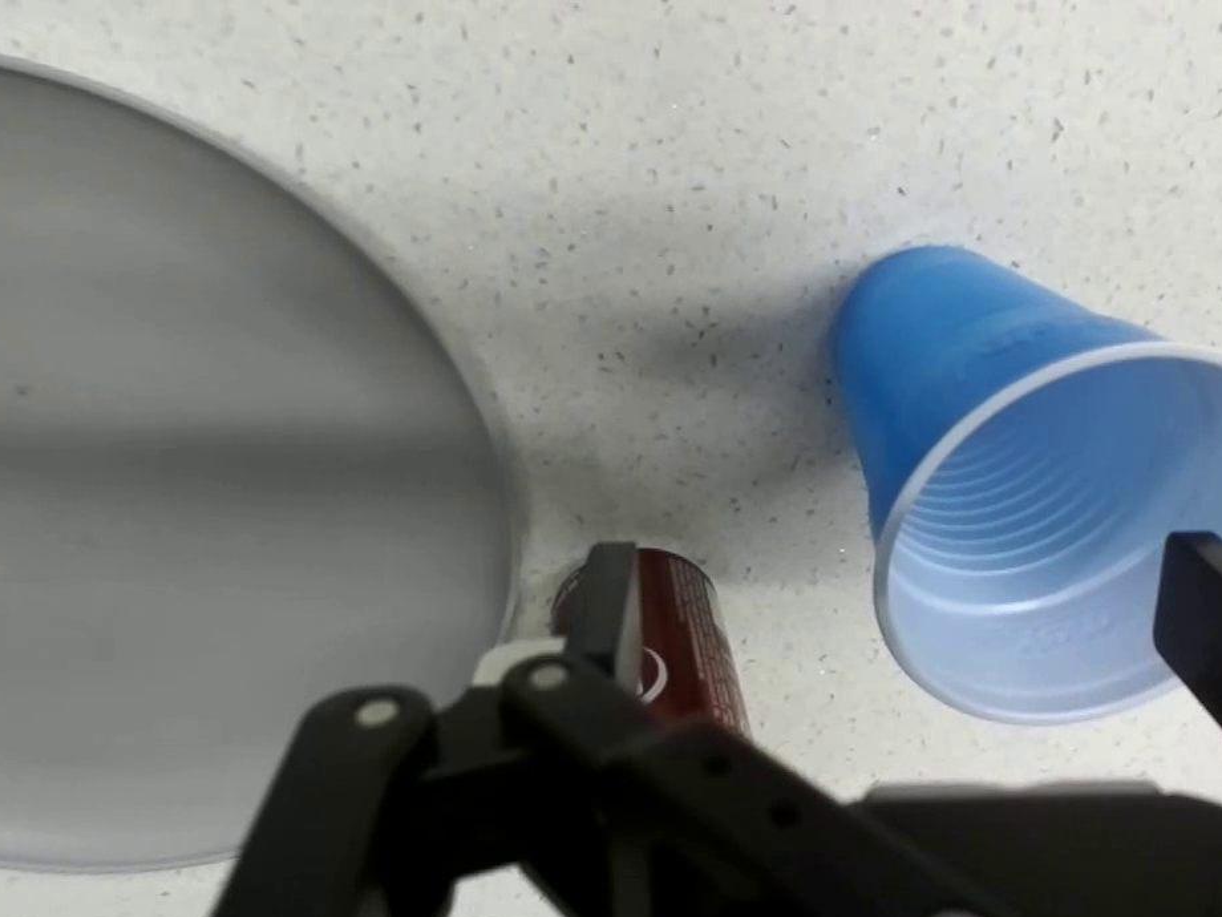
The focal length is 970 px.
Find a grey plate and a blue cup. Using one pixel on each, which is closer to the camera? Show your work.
Grey plate: pixel (185, 503), depth ≈ 28.6 cm
Blue cup: pixel (1047, 476), depth ≈ 25.7 cm
Comparison: 25.7 < 28.6
Closer: blue cup
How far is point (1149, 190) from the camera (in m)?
0.285
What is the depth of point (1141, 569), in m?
0.234
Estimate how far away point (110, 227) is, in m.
0.245
